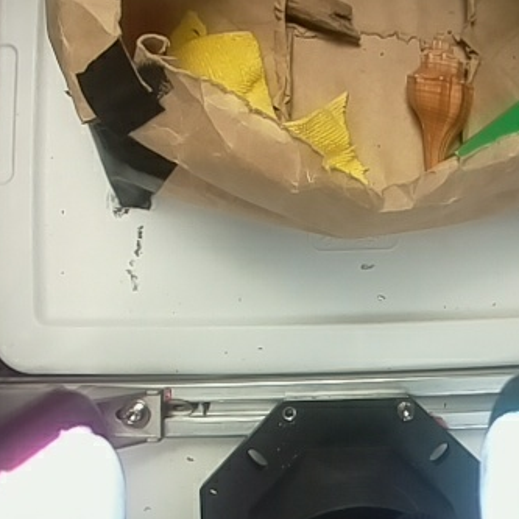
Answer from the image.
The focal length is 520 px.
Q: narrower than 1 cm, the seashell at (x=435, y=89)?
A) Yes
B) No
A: B
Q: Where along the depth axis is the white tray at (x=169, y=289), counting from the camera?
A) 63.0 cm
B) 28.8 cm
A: B
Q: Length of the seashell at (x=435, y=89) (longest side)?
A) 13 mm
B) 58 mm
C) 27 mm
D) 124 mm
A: B
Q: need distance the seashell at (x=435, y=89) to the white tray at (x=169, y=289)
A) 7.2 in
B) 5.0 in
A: A
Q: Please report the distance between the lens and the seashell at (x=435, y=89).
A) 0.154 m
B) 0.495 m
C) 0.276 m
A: C
